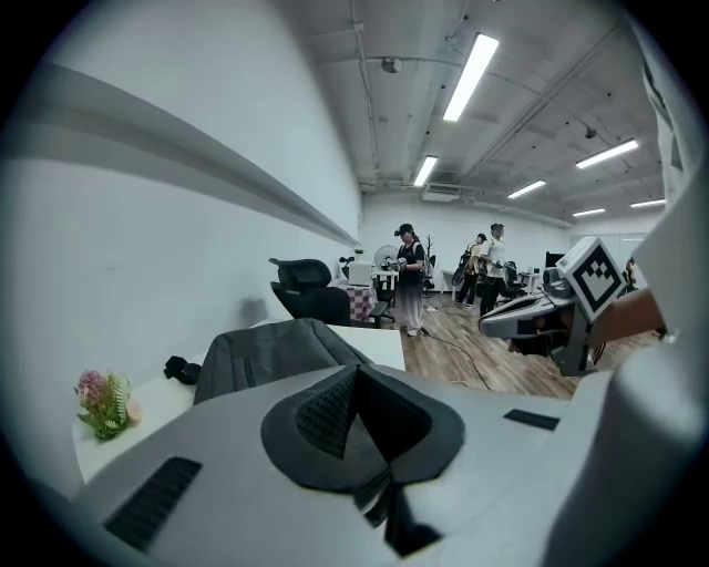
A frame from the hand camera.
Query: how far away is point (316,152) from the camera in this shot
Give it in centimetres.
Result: 128.6 centimetres.
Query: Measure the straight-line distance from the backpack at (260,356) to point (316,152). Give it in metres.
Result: 1.681 metres.
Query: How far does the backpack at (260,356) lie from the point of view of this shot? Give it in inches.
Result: 13.1 inches.
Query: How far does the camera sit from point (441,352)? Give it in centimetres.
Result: 172.3 centimetres.
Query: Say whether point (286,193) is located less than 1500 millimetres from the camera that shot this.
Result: Yep.
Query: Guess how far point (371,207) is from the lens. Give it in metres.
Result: 4.669 metres.
